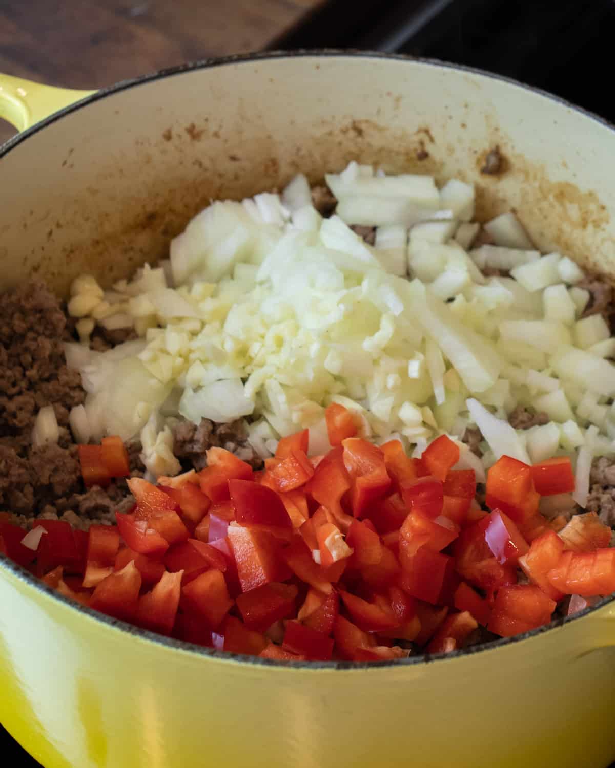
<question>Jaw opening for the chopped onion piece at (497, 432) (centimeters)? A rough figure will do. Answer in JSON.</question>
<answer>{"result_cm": 1}</answer>
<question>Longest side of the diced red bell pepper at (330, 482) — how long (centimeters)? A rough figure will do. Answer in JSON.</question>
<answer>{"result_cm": 2}</answer>
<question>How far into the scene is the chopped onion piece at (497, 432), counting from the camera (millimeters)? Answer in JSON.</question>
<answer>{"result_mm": 452}</answer>
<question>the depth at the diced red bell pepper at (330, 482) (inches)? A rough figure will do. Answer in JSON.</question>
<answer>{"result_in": 16}</answer>
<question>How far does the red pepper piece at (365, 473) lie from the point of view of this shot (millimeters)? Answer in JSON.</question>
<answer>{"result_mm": 410}</answer>
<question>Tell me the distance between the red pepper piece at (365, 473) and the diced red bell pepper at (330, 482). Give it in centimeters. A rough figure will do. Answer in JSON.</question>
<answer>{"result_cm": 1}</answer>
